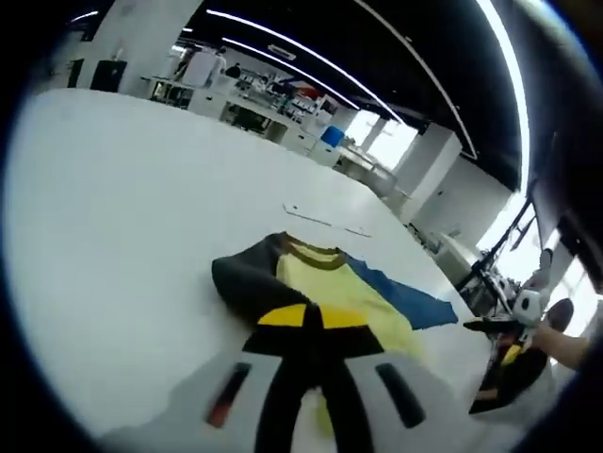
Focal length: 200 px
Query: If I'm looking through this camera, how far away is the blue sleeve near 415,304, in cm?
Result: 39.4 centimeters from the camera.
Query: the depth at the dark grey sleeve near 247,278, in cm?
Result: 18.0 centimeters, roughly.
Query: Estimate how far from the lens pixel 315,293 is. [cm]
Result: Looks like 27.1 centimeters.
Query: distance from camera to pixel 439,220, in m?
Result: Estimated at 4.324 meters.
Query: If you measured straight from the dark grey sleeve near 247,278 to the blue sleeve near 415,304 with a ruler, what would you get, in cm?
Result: Roughly 40.4 centimeters in a straight line.
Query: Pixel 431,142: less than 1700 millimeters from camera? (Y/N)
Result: N
